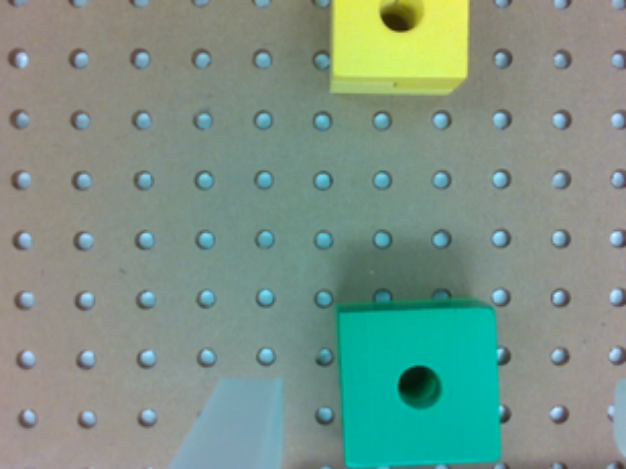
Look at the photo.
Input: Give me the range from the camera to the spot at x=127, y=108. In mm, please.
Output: 262 millimetres
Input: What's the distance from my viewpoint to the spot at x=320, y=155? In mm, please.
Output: 264 millimetres
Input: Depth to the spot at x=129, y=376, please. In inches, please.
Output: 10.5 inches
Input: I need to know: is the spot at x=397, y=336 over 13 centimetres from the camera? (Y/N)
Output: Y
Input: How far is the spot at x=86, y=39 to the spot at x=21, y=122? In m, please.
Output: 0.044 metres
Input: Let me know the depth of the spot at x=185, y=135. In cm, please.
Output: 26.3 centimetres
